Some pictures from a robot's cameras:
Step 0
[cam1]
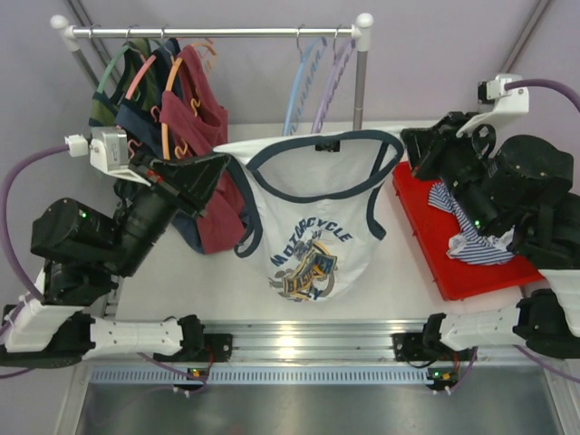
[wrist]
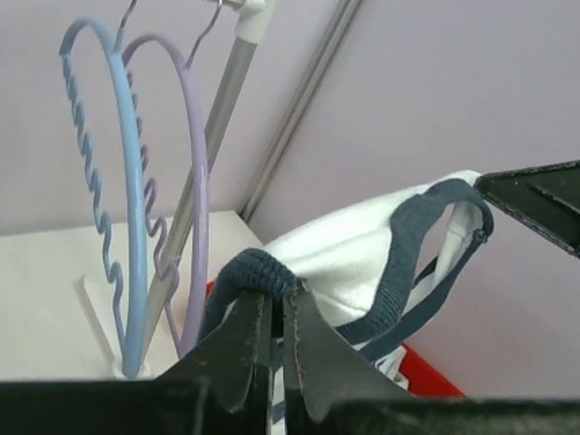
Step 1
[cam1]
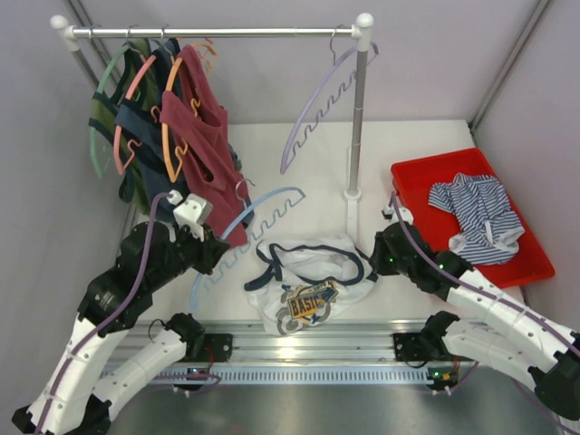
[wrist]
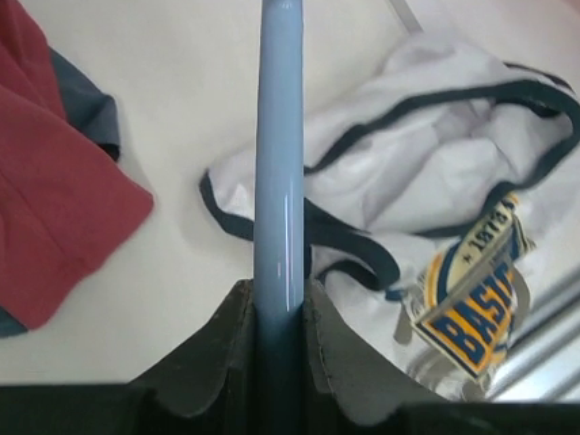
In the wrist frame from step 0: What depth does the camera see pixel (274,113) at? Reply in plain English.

The depth is 108.5 cm.

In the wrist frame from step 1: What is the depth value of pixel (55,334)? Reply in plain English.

Looks like 39.0 cm.

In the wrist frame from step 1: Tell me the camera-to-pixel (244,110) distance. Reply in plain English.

Depth: 46.1 cm.

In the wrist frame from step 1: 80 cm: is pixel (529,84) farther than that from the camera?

no

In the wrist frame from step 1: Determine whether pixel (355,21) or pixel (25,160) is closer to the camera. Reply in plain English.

Pixel (25,160) is closer.

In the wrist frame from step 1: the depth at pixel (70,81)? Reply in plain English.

Maybe 42.3 cm.

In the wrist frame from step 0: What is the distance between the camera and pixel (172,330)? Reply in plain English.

83.8 cm.

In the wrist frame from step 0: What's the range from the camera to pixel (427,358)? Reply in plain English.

I'd say 97.1 cm.

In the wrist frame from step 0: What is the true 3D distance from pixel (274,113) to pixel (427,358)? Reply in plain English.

My estimate is 56.1 cm.

